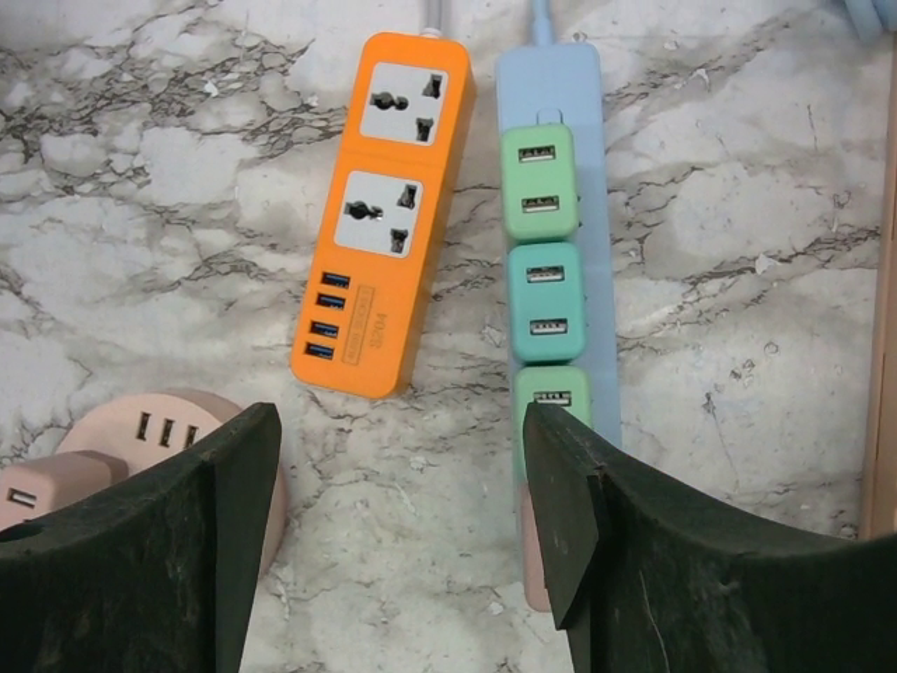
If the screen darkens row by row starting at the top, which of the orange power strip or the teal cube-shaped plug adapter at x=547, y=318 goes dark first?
the orange power strip
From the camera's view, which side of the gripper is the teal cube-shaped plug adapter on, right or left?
right
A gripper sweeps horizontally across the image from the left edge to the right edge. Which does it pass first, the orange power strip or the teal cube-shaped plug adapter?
the orange power strip
